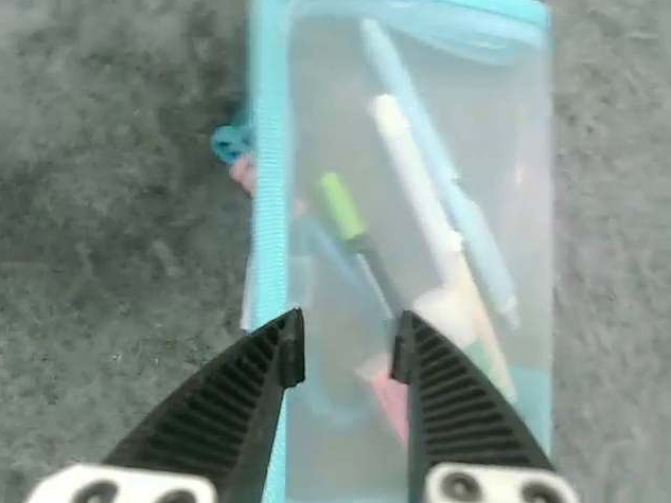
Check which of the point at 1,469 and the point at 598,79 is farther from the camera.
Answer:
point at 598,79
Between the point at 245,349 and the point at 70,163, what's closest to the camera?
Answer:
point at 245,349
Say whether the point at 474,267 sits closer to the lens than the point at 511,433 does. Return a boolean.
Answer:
False
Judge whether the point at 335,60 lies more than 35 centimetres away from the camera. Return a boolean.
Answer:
False
